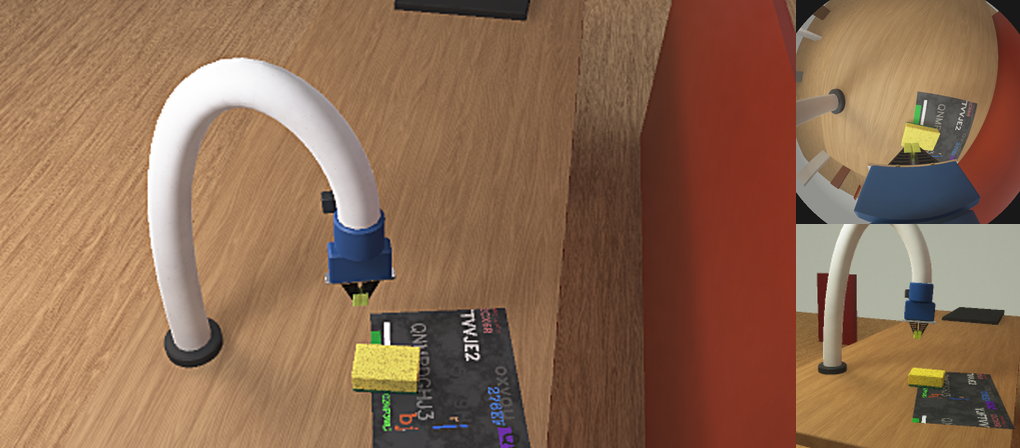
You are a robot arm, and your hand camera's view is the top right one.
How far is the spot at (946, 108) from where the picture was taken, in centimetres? 23.8 centimetres.
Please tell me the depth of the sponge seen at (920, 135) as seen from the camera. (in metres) 0.218 metres.
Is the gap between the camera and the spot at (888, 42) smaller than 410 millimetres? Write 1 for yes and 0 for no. 1
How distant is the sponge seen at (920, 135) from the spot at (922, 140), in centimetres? 1.6 centimetres.
